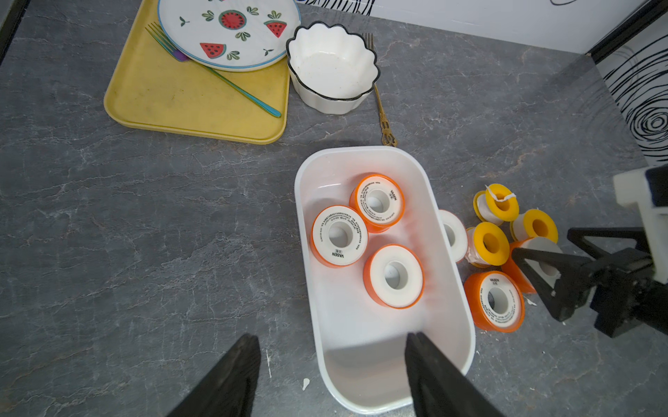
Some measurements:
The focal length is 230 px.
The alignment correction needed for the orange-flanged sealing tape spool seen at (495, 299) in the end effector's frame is 22.4cm to the right and 15.7cm down.
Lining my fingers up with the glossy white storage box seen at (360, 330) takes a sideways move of 3.4cm to the right.
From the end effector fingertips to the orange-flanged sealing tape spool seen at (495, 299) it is 32.3cm.
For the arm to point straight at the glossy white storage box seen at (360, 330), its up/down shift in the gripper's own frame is 15.5cm down.
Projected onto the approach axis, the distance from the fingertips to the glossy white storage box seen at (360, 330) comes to 12.4cm.
